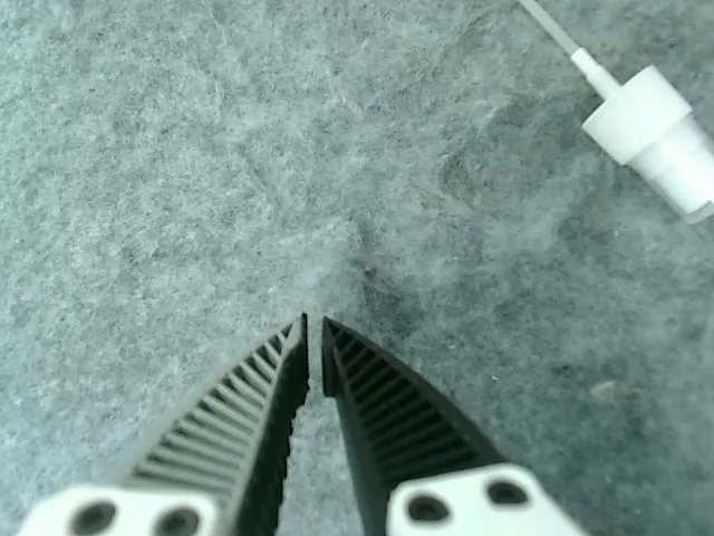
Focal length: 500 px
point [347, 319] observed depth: 6.1 inches
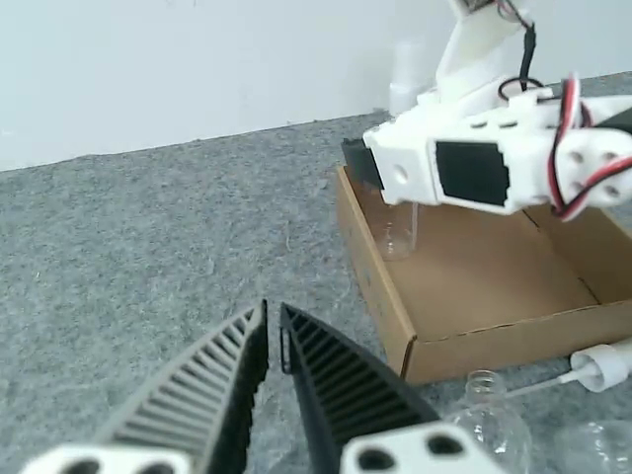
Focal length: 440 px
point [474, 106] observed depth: 9.0 inches
